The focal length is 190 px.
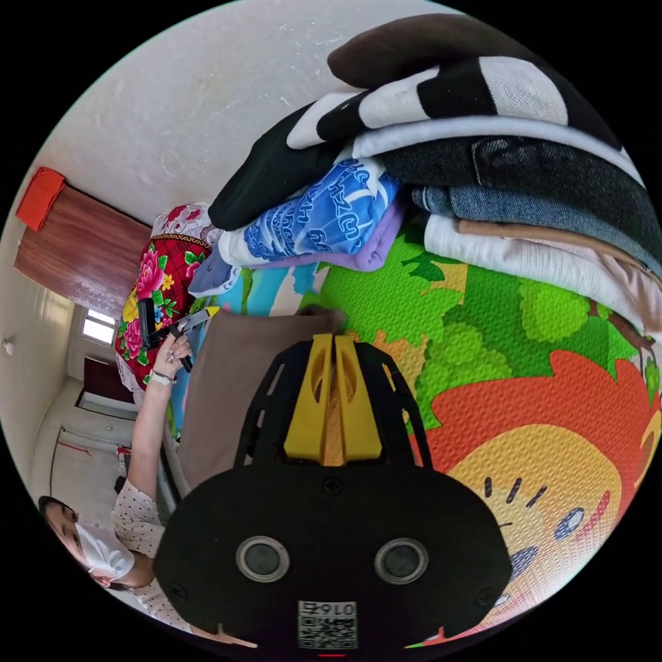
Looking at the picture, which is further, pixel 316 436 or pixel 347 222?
pixel 347 222

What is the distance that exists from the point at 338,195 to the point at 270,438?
0.173 meters

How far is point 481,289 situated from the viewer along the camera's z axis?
0.149 metres

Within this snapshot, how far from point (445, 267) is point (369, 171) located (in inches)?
4.74

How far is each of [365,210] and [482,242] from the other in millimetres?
110

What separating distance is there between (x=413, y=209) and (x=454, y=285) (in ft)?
0.443

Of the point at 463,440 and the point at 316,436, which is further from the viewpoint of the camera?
the point at 463,440

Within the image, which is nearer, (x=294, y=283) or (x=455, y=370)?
(x=455, y=370)

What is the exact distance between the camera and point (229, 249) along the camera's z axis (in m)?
0.353

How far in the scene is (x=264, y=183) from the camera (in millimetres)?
172

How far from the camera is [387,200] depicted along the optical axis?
0.160m

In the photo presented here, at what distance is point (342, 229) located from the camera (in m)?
0.146

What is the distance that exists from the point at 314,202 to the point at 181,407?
0.736 meters

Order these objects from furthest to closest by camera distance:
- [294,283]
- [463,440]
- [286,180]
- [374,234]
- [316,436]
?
[294,283] > [374,234] > [286,180] > [463,440] > [316,436]

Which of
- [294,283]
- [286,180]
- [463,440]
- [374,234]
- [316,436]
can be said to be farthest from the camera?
[294,283]

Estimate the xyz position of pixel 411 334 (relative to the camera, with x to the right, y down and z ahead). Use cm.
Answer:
(7.6, -0.2, 18.0)

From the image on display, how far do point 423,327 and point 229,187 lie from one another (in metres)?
0.434

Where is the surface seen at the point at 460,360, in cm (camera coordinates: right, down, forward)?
(11.0, 2.0, 14.6)

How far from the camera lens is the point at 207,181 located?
56.4 cm

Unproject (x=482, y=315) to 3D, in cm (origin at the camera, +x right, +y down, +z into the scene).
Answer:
(13.4, -1.9, 14.3)

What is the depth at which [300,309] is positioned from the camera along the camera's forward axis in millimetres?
291

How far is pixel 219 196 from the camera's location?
1.009 feet

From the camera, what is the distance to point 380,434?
2.52 inches
